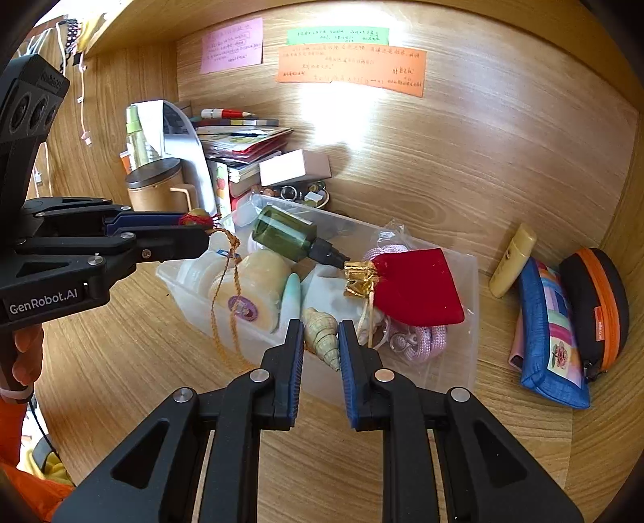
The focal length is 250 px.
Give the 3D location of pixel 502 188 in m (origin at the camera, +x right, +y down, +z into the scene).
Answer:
(0.232, -0.100, 0.238)

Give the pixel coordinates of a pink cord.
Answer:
[418,338]

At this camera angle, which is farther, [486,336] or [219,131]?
[219,131]

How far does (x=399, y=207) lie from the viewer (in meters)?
0.329

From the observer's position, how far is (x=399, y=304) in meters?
0.163

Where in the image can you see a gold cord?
[226,282]

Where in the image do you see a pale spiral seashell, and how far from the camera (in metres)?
[322, 334], 0.115 metres

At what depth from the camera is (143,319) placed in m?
0.228

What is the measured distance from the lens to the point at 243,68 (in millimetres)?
293

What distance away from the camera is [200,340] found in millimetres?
219

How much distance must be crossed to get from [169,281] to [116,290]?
0.170m

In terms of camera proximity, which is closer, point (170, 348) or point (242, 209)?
point (170, 348)

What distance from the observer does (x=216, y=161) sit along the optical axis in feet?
0.957

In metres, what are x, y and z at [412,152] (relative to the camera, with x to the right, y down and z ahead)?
(0.120, -0.147, 0.276)

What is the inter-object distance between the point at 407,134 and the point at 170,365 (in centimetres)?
37.0

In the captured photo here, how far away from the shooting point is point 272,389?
7.6 cm

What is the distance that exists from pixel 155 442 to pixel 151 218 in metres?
0.123

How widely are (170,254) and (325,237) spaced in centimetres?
18.9

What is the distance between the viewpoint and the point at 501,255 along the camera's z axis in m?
0.284

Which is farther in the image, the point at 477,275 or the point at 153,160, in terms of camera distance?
the point at 153,160
